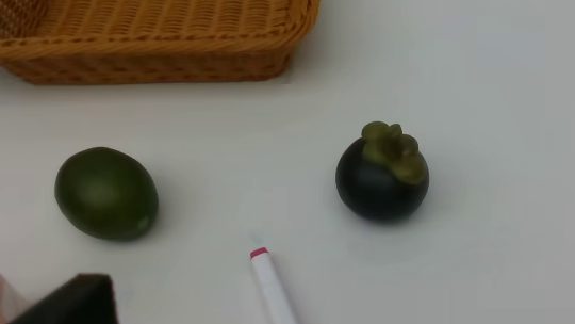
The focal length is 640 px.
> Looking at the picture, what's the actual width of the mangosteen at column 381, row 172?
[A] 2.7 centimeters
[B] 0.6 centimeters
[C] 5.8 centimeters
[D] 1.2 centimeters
[C]
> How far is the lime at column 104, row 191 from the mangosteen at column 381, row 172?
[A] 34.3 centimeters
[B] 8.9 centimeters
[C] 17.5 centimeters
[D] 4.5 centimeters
[C]
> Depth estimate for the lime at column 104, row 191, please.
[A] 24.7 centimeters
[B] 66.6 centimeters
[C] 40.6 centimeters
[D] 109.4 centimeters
[C]
